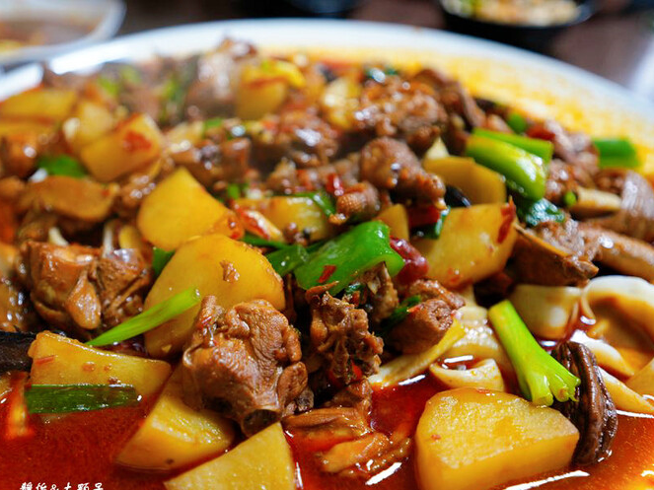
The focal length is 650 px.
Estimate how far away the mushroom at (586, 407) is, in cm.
25.1
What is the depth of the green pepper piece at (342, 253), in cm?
27.8
